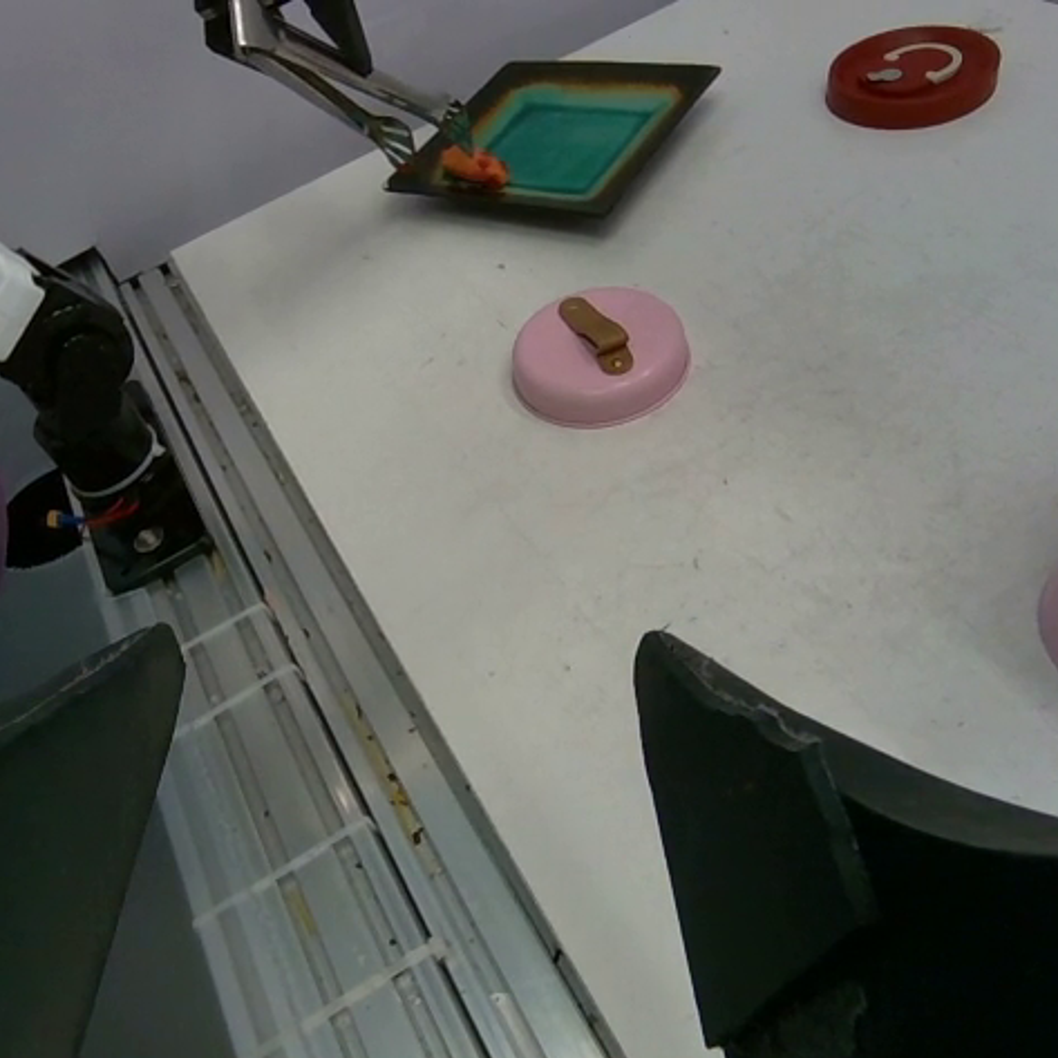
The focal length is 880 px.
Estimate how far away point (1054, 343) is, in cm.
47.8
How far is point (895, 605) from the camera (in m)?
0.408
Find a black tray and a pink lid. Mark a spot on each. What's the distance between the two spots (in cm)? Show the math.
Black tray: at (573, 128), depth ≈ 72.0 cm
Pink lid: at (564, 385), depth ≈ 52.0 cm
Gap across the image ≈ 25.4 cm
Depth gap = 72.0 − 52.0 = 20.0 cm
Total distance = √(gap across the image² + depth gap²) = √(25.4² + 20.0²) = 32.3 cm
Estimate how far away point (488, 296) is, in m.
0.631
